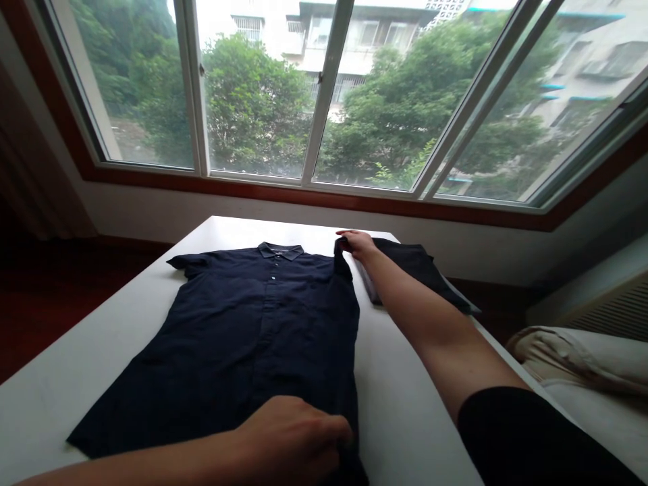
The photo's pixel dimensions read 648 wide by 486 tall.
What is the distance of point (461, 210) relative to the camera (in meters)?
1.68

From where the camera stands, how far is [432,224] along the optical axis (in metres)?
1.78

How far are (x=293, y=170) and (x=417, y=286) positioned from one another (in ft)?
26.49

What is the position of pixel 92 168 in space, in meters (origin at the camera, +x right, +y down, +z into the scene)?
(-1.630, -0.706, 1.184)

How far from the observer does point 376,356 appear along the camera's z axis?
0.46 meters

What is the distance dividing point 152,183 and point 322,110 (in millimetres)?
1343

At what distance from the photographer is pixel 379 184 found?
732.0 cm

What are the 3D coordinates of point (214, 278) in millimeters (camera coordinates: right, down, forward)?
(-310, 134, 552)

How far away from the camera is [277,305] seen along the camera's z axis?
51.4 centimetres

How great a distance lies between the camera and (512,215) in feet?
5.54

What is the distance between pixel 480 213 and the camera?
1675 millimetres

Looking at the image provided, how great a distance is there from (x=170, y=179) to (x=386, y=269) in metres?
1.63

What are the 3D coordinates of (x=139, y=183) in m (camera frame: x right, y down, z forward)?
(-1.421, -0.614, 1.371)

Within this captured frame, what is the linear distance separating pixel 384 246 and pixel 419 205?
0.98 m

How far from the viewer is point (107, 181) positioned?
130.3 centimetres

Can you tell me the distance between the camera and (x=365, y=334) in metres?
0.49
